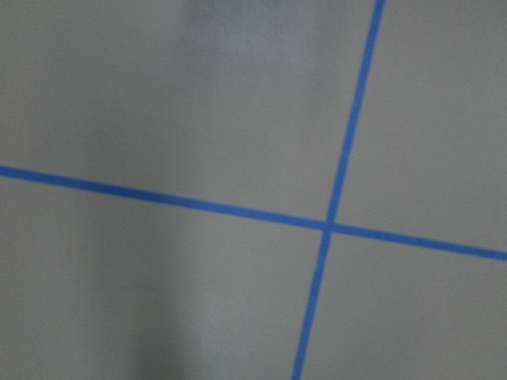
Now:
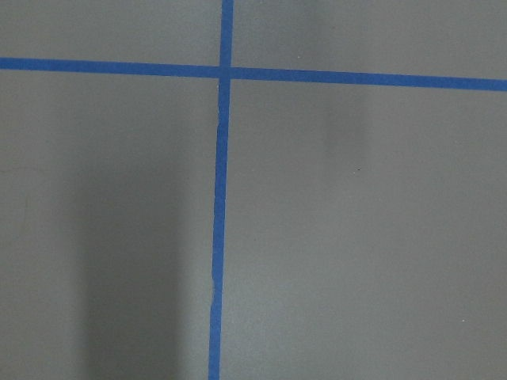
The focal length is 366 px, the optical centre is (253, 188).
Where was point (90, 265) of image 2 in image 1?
[148, 310]
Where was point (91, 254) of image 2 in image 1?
[149, 300]
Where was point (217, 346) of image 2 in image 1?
out of view
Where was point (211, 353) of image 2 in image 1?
out of view
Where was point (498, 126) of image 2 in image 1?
out of view
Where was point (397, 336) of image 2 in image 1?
out of view
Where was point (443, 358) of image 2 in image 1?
out of view
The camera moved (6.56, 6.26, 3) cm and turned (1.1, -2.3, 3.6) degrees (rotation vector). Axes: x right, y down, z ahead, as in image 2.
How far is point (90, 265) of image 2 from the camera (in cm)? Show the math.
In image 1: (148, 310)
Lens distortion: small
Corrected for the turn = (148, 310) rotated by (-1.1, 2.3, -3.6) degrees = (171, 322)
Disparity in x = 171 - 90 = 81 px
Pixels from centre = 171 - 253 = -82 px
Depth = (focal length * move right - pixels from centre * move ahead) / disparity = (366 * 6.56 - (-82) * 3) / 81 = (2400.96 - (-246)) / 81 = 2646.96 / 81 = 32.7 cm
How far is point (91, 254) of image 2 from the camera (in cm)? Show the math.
In image 1: (149, 300)
Lens distortion: small
Corrected for the turn = (149, 300) rotated by (-1.1, 2.3, -3.6) degrees = (171, 312)
Disparity in x = 171 - 91 = 80 px
Pixels from centre = 171 - 253 = -82 px
Depth = (focal length * move right - pixels from centre * move ahead) / disparity = (366 * 6.56 - (-82) * 3) / 80 = (2400.96 - (-246)) / 80 = 2646.96 / 80 = 33.1 cm
